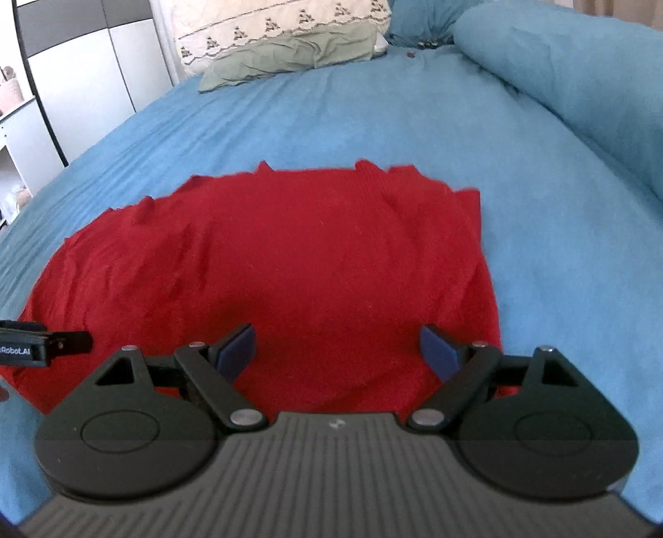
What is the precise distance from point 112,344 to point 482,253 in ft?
0.888

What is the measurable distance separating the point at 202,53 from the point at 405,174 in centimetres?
144.4

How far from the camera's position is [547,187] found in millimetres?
234

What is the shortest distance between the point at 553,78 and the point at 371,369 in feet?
1.446

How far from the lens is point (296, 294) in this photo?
0.616 feet

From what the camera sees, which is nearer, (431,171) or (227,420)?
(227,420)

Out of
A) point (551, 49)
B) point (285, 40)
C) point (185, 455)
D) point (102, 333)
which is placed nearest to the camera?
point (185, 455)

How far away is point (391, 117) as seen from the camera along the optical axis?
41.0 centimetres

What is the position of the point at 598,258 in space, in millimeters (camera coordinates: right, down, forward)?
(189, -5, 168)

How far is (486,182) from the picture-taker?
0.255 m

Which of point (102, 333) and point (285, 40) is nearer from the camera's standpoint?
point (102, 333)

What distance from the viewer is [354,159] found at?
1.067 feet

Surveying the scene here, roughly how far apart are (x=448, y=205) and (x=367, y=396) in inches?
5.90

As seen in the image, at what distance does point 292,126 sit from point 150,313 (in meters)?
0.361

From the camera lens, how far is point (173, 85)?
1.351m

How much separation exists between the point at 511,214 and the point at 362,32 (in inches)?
35.08

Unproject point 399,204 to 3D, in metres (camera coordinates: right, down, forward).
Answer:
(0.047, -0.048, 0.234)

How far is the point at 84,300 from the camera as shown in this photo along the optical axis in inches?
8.59

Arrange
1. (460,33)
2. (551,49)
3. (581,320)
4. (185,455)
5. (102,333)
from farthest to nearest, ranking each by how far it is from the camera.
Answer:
(460,33) > (551,49) > (102,333) > (581,320) > (185,455)

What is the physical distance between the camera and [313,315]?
0.577 ft

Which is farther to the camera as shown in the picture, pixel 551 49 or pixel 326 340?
pixel 551 49

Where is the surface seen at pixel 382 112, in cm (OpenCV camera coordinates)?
(6.6, -23.4, 42.9)

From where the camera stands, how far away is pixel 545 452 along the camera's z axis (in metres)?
0.041
